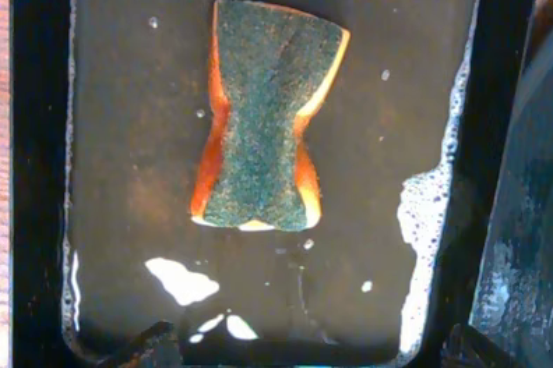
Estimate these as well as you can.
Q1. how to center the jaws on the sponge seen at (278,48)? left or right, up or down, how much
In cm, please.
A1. 1.3 centimeters left and 4.3 centimeters up

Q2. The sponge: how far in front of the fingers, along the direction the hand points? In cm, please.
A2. Approx. 11.1 centimeters

